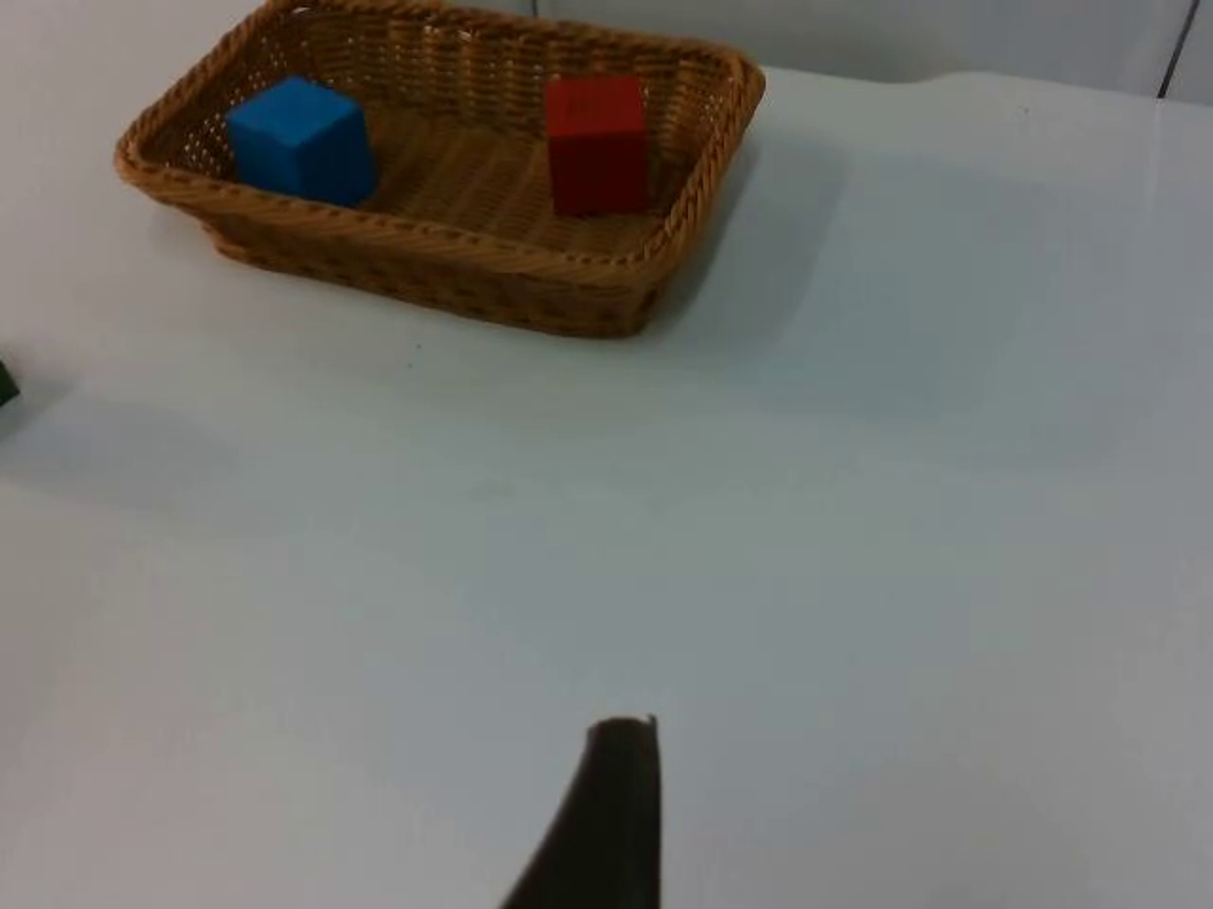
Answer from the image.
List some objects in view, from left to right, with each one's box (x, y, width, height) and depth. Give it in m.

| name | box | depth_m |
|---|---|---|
| brown wicker basket | [116, 0, 648, 337] | 0.612 |
| blue cube | [226, 78, 149, 128] | 0.574 |
| red cube | [546, 76, 102, 140] | 0.571 |

